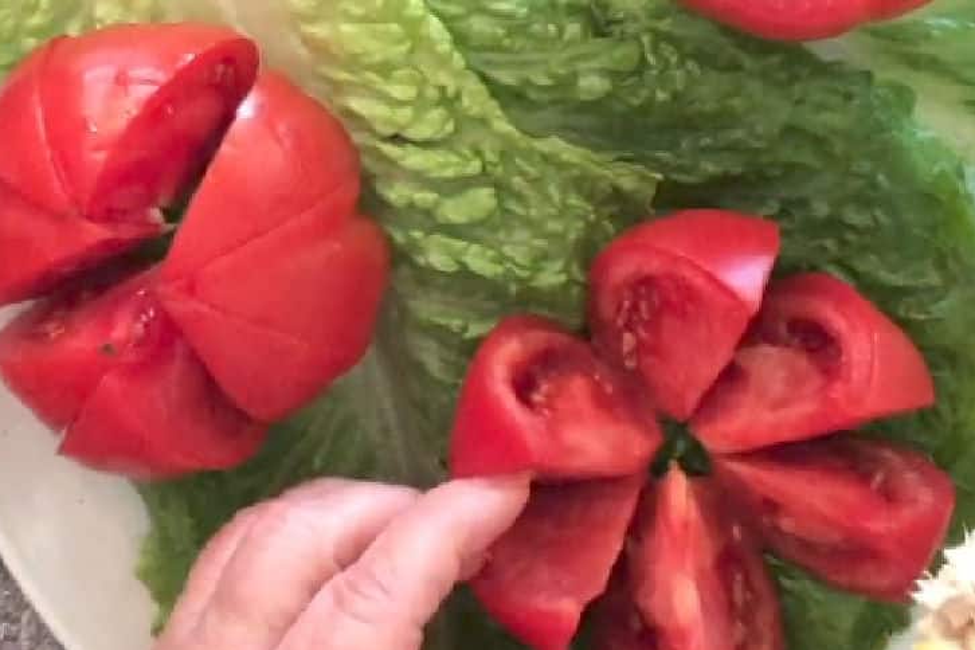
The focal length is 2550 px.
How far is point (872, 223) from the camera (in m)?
0.521
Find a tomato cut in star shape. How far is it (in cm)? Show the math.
Location: (218, 273)
Endpoints: (91, 34), (243, 459)
Span in pixels = √((243 - 91)² + (459 - 34)²) = 451 px
True span ≈ 8.9 cm
Distance = focal length × true span / span in pixels = 2550 × 8.9 / 451 = 50.3 cm
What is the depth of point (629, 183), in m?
0.516
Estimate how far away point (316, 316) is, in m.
0.504
